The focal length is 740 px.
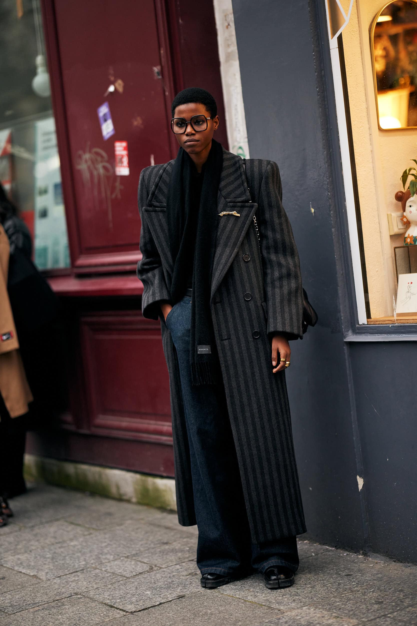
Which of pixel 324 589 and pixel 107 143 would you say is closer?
pixel 324 589

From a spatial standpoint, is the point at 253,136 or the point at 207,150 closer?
the point at 207,150

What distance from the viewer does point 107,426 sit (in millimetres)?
5016

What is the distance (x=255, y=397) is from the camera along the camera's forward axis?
3.13 m

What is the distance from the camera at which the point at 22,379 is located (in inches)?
187

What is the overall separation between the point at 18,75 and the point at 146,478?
133 inches

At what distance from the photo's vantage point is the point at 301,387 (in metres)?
3.68

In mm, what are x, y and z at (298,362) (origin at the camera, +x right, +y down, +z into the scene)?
(444, 247, 3689)

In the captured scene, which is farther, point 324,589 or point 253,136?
point 253,136

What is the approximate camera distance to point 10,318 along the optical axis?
15.1 ft

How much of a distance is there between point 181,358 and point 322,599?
1.13 m

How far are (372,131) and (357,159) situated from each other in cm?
15

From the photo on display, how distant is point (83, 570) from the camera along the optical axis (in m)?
3.66

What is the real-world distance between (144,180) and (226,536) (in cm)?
160

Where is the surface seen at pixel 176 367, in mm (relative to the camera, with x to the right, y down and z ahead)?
(-143, 241, 3309)

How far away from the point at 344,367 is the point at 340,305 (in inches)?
11.3

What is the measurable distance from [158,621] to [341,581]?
793 millimetres

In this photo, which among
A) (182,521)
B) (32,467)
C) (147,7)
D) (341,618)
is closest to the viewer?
(341,618)

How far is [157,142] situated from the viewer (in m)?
4.43

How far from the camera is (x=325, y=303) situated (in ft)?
11.5

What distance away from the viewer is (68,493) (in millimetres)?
5176

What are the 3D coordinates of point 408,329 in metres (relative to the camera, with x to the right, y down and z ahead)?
(0.86, 0.07, 3.22)

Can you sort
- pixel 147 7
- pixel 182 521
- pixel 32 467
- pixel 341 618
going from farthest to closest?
pixel 32 467 > pixel 147 7 > pixel 182 521 > pixel 341 618
